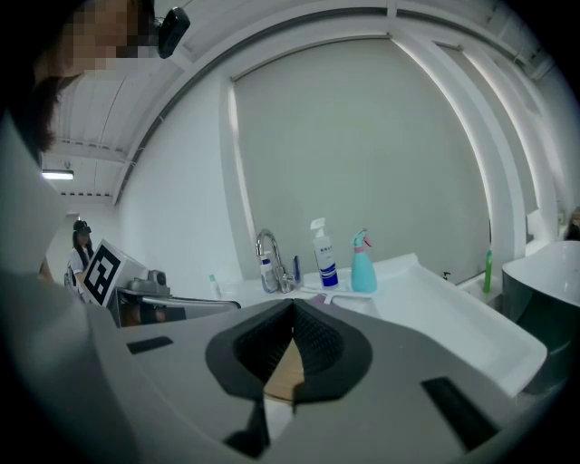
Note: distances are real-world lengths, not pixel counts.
### how far apart the spot at (x=244, y=226) and the spot at (x=234, y=184)
Just about 0.260 meters.

### how far apart the spot at (x=246, y=173) and the spot at (x=188, y=189)
Just about 0.416 meters.

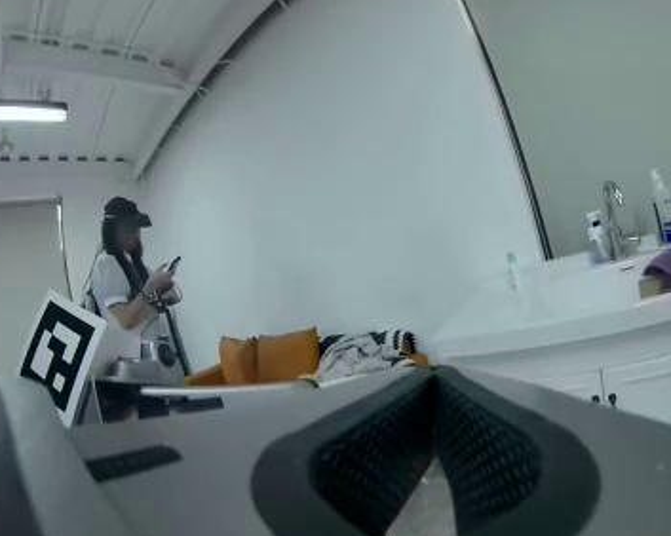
### how far apart the spot at (x=242, y=31) and the spot at (x=599, y=19)
Just about 2.162 meters.

### how far apart the spot at (x=316, y=253) and the spot at (x=592, y=286)
Just about 1.293 meters.

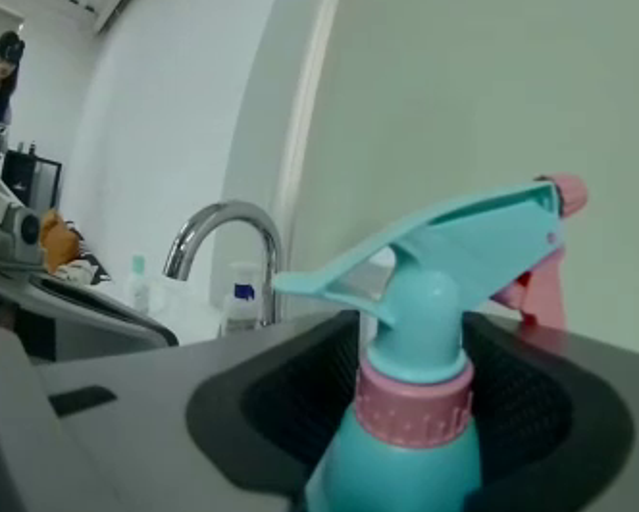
### how far apart the spot at (x=387, y=120) and the spot at (x=251, y=77)
Just about 0.310 meters.

### how far apart the spot at (x=226, y=237) and the spot at (x=378, y=129)
Just about 0.388 meters.

